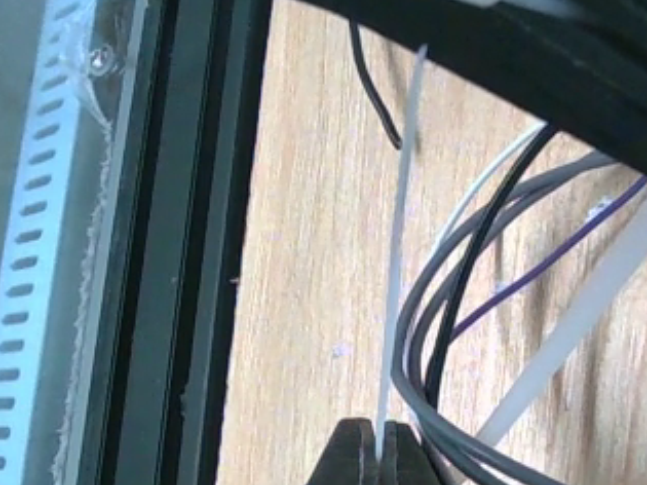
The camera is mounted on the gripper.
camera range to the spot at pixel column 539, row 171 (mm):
196
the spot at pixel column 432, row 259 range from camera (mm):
202
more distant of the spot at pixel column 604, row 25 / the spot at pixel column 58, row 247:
spot at pixel column 58, row 247
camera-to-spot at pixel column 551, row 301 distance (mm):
184
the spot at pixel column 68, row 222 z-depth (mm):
316
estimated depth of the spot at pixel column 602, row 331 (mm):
173
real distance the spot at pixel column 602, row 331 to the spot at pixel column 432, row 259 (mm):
48
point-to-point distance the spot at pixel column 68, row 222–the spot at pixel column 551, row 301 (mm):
199
